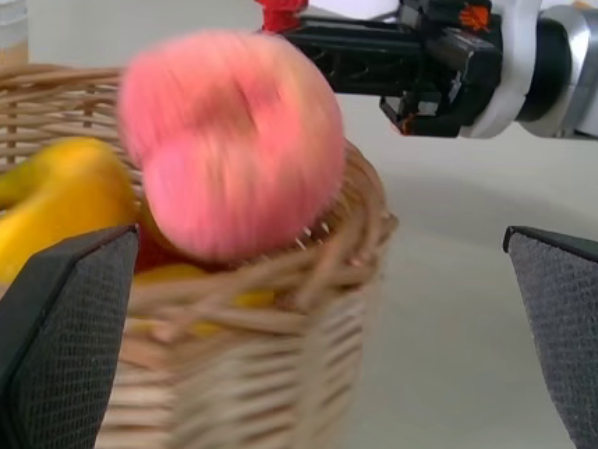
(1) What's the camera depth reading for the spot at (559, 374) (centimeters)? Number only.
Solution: 8.9
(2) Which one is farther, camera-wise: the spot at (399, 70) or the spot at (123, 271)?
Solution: spot at (399, 70)
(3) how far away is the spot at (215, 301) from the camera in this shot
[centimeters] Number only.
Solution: 11.9
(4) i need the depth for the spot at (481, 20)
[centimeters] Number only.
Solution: 22.5
